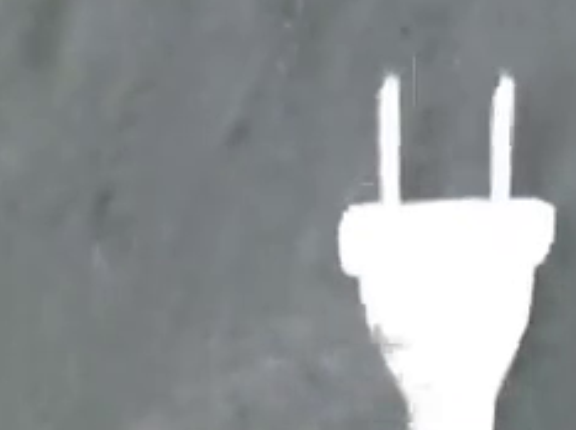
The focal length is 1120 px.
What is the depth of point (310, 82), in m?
0.14
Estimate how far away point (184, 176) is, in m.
0.14
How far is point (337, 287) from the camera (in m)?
0.14
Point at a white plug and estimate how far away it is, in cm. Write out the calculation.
Location: (443, 270)
Edges: (350, 276), (527, 321)
Span in the image = sqrt((527 - 350)**2 + (321 - 276)**2) = 183 px
Real span ~ 2.3 cm
Depth = focal length * real span / span in the image = 1120 * 2.3 / 183 = 14.1 cm
